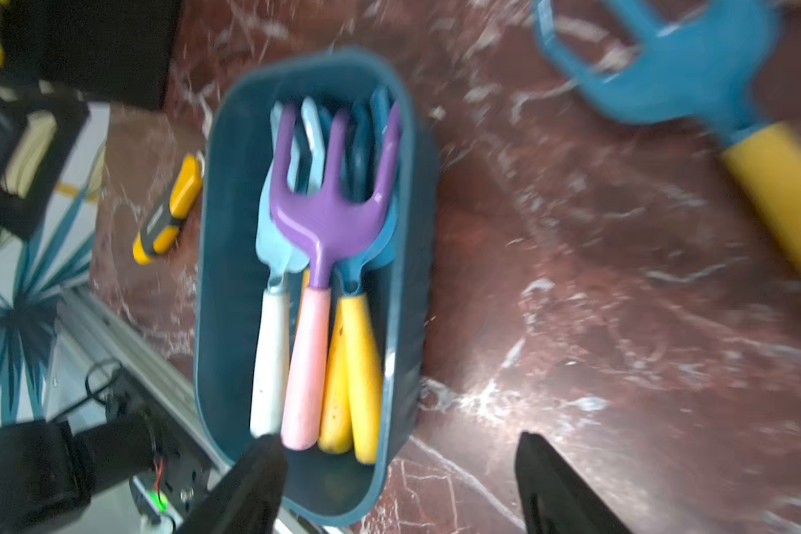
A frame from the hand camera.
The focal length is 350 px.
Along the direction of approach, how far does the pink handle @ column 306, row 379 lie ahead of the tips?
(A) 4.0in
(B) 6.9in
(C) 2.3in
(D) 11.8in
A
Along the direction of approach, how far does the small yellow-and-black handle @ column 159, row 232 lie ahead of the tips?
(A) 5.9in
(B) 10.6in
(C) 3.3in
B
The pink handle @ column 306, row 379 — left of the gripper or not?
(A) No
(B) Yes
B
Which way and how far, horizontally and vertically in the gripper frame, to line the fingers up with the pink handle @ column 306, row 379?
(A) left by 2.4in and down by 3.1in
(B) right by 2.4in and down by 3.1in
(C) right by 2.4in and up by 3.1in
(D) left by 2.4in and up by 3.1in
A
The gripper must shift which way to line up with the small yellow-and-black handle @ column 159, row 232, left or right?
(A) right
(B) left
B
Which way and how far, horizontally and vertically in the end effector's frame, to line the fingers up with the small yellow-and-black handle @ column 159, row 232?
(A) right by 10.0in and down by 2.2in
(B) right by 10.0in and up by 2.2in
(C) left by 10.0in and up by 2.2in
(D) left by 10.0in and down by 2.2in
D
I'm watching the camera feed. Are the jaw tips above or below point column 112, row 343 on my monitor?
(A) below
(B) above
A
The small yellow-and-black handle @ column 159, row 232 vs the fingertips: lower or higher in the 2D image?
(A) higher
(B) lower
A
